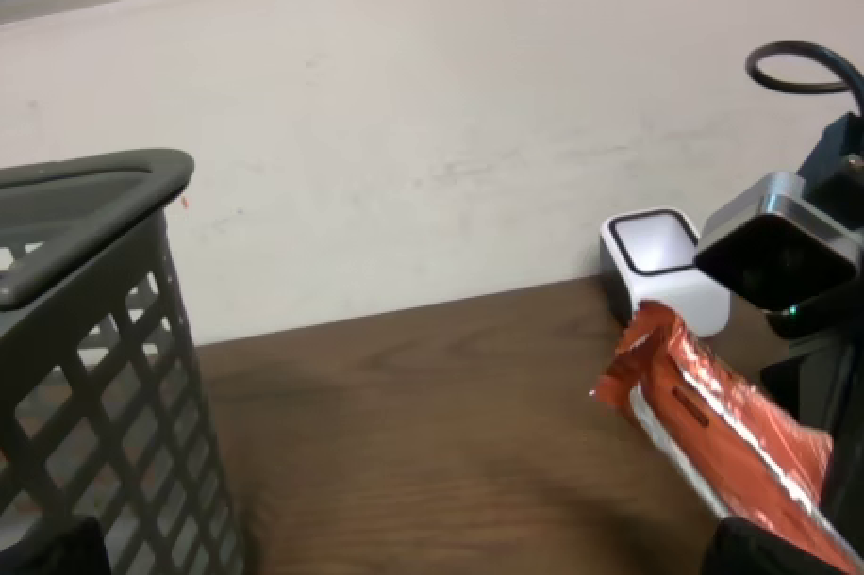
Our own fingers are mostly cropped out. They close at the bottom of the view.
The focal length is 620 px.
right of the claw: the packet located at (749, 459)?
Yes
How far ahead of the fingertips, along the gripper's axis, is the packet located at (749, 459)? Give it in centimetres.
8.2 cm
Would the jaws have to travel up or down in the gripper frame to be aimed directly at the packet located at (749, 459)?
Down
